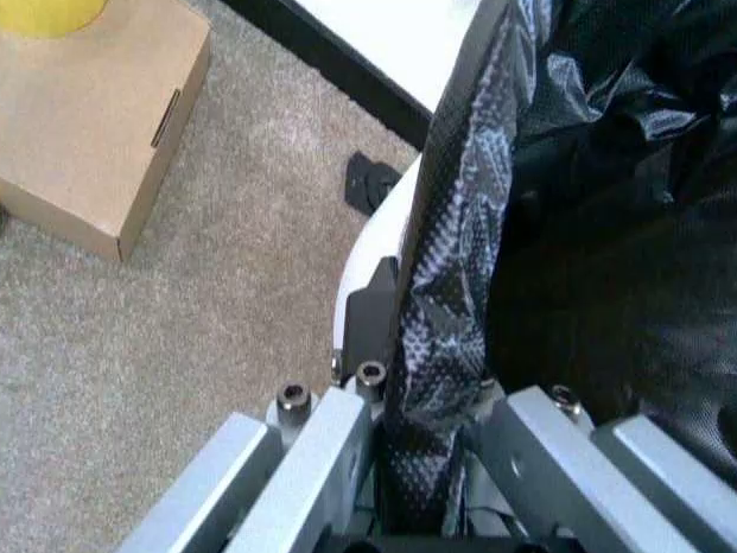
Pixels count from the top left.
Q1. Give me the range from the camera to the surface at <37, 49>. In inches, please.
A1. about 12 inches

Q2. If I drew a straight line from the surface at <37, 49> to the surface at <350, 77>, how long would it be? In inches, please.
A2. about 12 inches

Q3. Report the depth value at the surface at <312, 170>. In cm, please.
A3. about 46 centimeters

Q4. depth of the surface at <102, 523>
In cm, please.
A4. about 29 centimeters

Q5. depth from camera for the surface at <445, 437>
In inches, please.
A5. about 3 inches

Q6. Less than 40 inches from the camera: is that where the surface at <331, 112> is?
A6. yes

